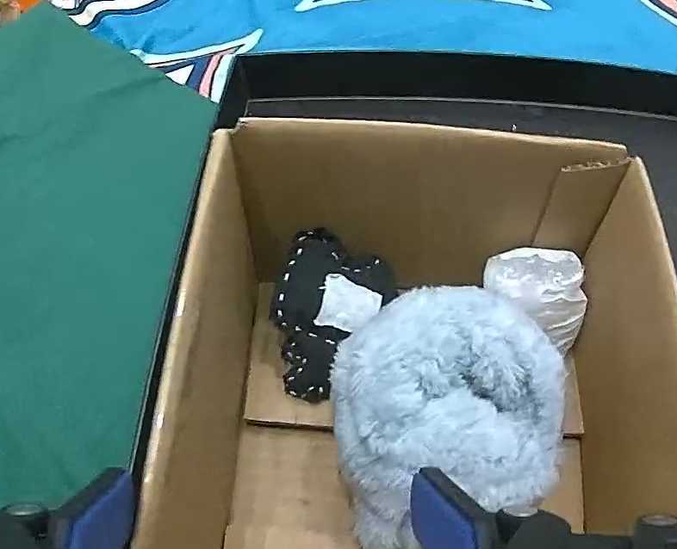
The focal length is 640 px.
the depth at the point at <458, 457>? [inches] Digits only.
7
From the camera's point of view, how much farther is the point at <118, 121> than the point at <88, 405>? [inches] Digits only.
4
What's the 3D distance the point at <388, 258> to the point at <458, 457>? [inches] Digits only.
4
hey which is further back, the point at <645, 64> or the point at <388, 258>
point at <645, 64>
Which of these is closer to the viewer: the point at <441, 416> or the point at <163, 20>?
point at <441, 416>
